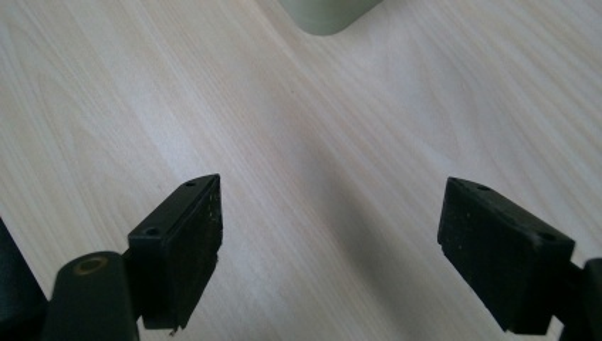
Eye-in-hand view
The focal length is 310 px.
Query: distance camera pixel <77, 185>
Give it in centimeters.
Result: 18.5
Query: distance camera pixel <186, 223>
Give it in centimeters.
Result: 7.2
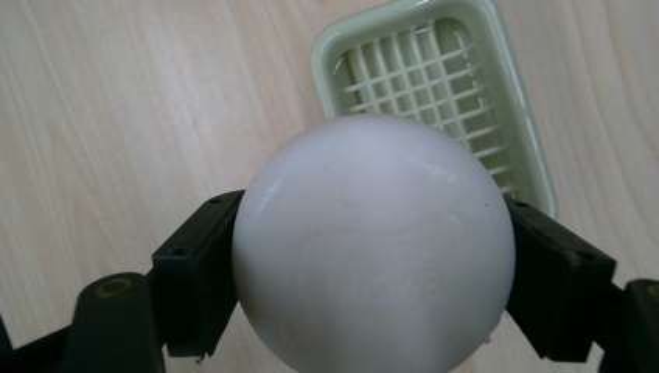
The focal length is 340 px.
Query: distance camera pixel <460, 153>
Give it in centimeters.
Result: 7.2
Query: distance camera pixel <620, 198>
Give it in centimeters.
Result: 17.3
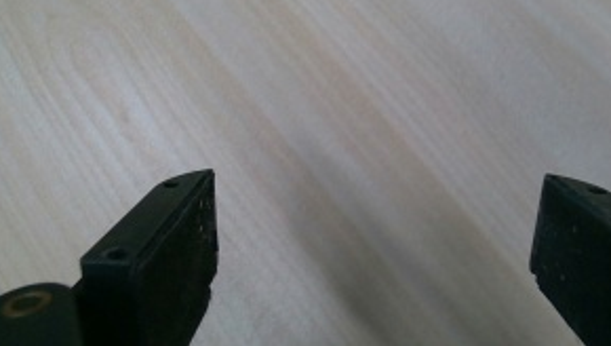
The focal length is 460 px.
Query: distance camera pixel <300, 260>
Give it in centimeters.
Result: 14.1
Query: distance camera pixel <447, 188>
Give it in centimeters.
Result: 13.4
